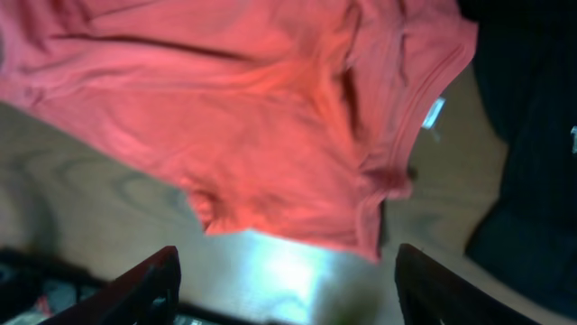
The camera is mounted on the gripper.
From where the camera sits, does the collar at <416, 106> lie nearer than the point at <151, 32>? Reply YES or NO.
YES.

